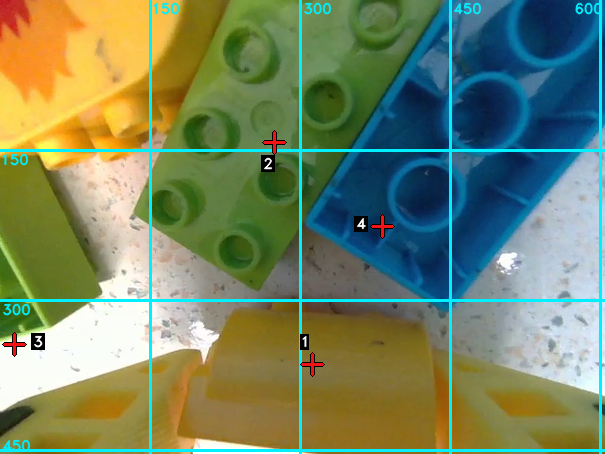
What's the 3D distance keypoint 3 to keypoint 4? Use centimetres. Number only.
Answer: 12.2
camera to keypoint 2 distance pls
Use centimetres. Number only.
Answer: 6.8
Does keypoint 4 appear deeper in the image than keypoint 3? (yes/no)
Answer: No
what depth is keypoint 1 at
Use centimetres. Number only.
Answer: 7.0
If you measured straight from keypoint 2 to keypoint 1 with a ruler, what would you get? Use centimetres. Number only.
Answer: 4.2
